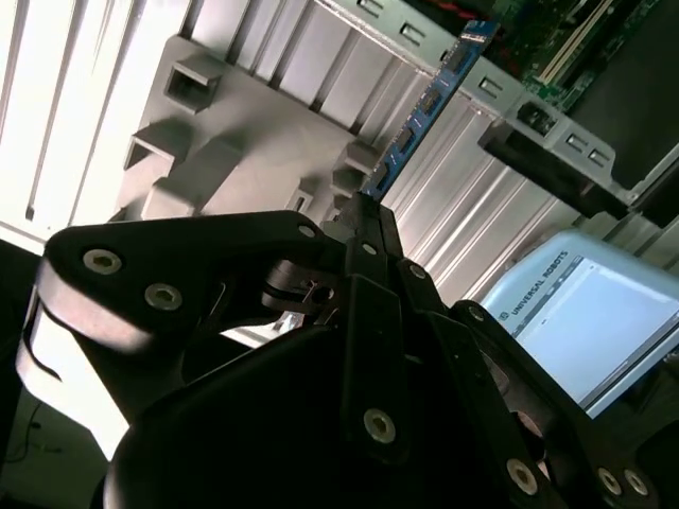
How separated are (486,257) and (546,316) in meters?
0.09

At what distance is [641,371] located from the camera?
0.49 m

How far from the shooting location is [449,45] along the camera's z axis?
18.6 centimetres

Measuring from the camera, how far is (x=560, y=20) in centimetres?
26.0

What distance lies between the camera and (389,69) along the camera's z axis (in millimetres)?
349

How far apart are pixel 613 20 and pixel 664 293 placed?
27.1cm

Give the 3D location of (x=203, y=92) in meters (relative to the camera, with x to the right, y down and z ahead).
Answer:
(-0.112, -0.131, 0.346)

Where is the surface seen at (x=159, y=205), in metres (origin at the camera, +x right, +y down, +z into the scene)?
(-0.108, -0.028, 0.254)

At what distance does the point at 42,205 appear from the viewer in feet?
1.36

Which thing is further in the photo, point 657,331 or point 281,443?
point 657,331

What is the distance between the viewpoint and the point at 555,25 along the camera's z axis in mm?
261

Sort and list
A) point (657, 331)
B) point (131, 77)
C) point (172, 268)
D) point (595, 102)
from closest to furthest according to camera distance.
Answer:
point (172, 268)
point (595, 102)
point (131, 77)
point (657, 331)

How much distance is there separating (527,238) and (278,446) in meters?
0.41

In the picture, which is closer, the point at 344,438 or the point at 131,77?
the point at 344,438

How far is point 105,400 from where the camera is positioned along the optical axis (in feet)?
0.22

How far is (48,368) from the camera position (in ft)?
0.27

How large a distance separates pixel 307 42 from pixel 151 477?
35.0cm

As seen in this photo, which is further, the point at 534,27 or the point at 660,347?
the point at 660,347

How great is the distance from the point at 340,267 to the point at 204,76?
0.849 ft

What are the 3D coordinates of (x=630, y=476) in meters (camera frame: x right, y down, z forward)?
(0.062, 0.048, 0.088)

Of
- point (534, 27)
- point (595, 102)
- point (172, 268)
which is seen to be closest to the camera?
point (172, 268)

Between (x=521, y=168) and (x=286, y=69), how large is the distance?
211 mm

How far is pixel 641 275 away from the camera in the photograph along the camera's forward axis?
1.336 feet
